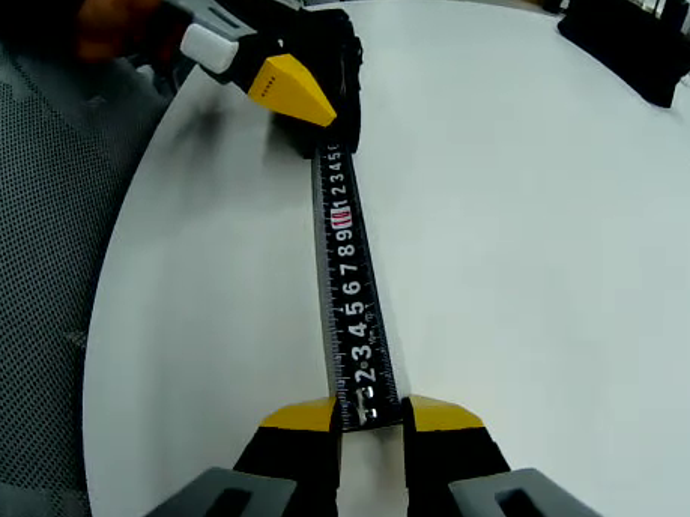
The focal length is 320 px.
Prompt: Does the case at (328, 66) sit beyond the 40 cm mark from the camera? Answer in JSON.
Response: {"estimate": false}

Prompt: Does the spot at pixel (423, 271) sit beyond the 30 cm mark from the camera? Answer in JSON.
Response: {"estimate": false}

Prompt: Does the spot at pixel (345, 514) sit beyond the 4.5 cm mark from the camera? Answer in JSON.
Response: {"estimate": true}

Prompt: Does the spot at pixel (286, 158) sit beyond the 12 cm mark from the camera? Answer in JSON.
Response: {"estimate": true}

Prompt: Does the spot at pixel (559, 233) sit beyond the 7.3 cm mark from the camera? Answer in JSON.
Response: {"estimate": true}

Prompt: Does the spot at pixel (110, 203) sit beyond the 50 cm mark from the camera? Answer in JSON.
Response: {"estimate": false}

